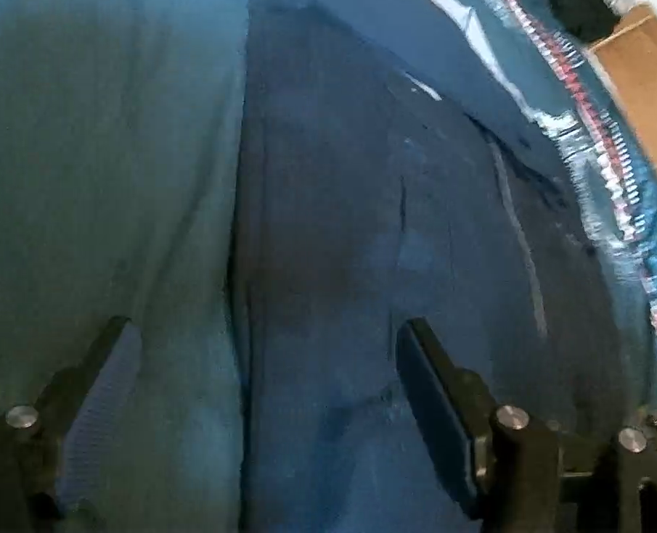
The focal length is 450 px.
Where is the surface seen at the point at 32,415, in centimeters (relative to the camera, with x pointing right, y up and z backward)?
(-5.4, -3.0, -6.8)

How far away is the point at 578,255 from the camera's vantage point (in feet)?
1.441

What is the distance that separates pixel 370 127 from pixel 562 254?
27.9 centimetres

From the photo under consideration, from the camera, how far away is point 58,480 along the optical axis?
2.29 inches

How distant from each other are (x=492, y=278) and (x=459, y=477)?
201mm

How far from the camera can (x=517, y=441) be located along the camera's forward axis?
0.237 feet

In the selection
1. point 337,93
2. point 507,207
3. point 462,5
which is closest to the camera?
point 337,93

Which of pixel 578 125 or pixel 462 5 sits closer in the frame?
pixel 462 5

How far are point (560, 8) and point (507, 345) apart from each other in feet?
5.197

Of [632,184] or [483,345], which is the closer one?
[483,345]

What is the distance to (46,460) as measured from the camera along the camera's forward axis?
0.200ft

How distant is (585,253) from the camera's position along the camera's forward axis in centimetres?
47.2

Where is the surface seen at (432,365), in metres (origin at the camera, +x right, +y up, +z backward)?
(0.023, -0.022, -0.097)

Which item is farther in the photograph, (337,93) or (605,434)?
(605,434)

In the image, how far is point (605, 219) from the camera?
2.013 ft

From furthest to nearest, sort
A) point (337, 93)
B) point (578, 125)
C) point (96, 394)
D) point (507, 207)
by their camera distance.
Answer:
point (578, 125) → point (507, 207) → point (337, 93) → point (96, 394)

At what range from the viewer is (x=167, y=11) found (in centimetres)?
15.3

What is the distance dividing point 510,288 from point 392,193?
121mm

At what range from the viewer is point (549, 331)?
30.3cm

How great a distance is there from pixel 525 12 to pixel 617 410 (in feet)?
3.676

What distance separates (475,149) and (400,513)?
26.0cm

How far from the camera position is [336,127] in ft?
0.648

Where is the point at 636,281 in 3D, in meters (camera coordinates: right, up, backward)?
(0.532, -0.039, -0.637)
